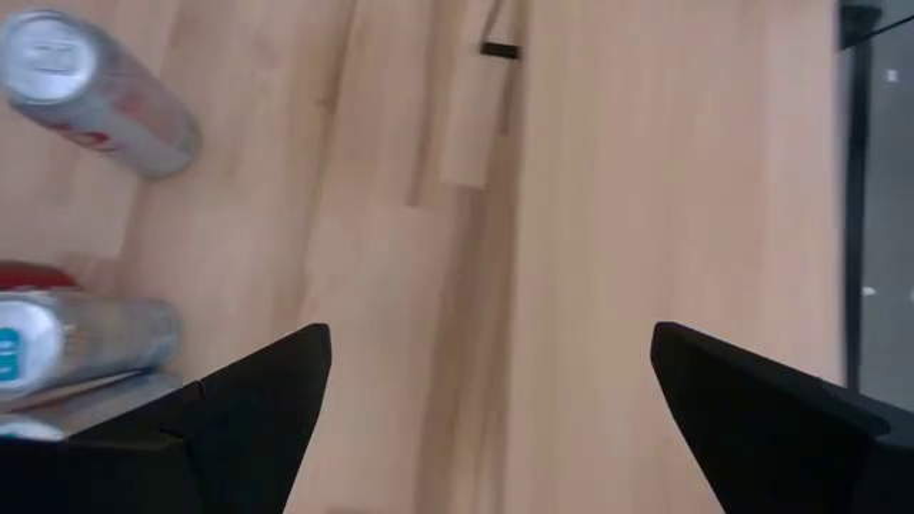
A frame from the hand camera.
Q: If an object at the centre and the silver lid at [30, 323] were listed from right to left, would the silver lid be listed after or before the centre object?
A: after
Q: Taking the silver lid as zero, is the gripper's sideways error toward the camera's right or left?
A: right
